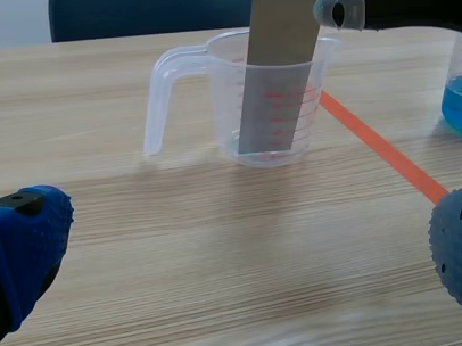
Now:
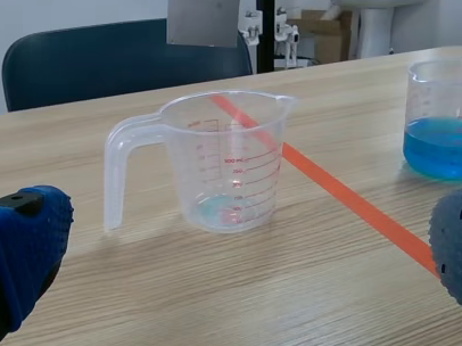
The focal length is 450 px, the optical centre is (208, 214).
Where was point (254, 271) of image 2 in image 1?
[282, 203]
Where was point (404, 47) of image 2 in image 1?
hidden
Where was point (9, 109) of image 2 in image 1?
[54, 40]
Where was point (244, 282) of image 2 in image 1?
[272, 212]
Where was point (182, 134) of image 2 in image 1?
[227, 66]
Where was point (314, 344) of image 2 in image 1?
[332, 269]
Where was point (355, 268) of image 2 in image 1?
[379, 208]
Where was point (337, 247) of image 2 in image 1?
[364, 189]
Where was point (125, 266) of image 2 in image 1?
[162, 189]
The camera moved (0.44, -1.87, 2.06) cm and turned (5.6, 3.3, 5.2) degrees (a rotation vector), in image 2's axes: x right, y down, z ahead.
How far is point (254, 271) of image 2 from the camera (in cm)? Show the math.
Same point in image 1: (282, 203)
Lens distortion: small
Corrected for the turn = (282, 203) rotated by (-5.6, -3.3, -5.2) degrees = (256, 241)
Disparity in y = 241 - 271 = -30 px
Pixels from centre = 241 - 214 = 27 px
Depth = (focal length * move down - pixels from centre * move ahead) / disparity = (450 * (-1.87) - 27 * 2.06) / (-30) = (-841.5 - 55.62) / (-30) = -897.12 / (-30) = 29.9 cm
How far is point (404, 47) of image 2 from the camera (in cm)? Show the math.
Same point in image 1: hidden, so can't triangulate
Depth ≈ 223.3 cm
